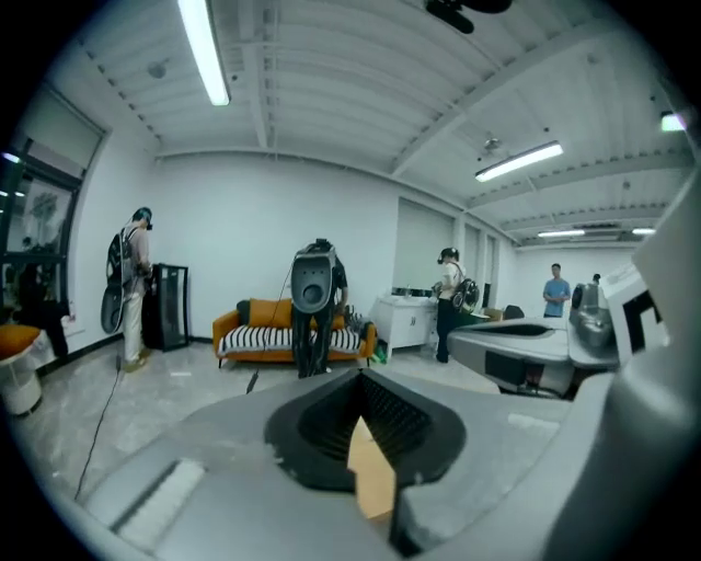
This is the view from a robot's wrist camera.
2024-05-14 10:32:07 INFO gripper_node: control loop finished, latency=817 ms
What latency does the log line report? 817 ms
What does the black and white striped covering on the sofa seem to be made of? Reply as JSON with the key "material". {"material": "fabric"}
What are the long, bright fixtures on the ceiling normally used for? They are used to light up the room.
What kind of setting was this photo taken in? An indoor room with white walls
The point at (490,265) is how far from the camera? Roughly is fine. The camera is 3.6 m from the point at (490,265).
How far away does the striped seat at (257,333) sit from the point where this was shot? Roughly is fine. I'd estimate 1.5 m.
